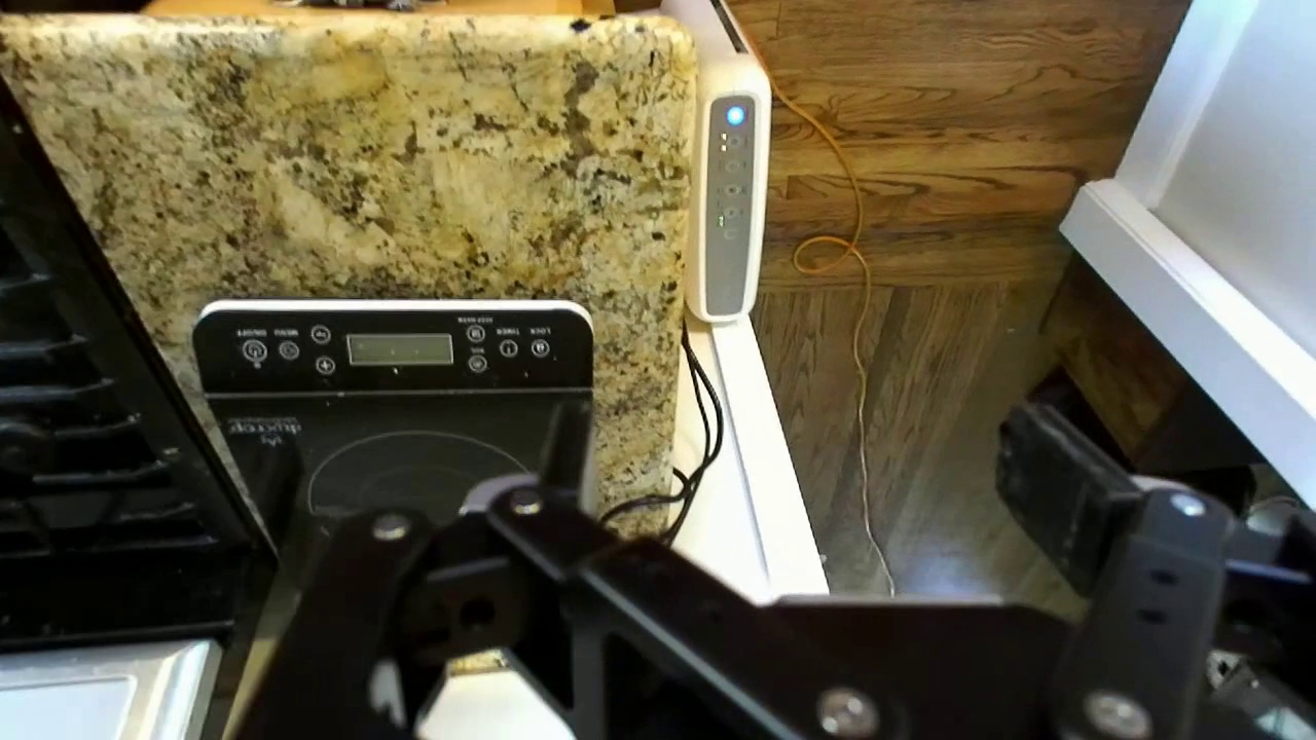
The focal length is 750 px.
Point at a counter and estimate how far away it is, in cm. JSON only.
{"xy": [443, 195], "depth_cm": 54.2}
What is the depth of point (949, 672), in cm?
8.5
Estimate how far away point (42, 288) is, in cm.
53.4
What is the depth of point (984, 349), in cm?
204.2
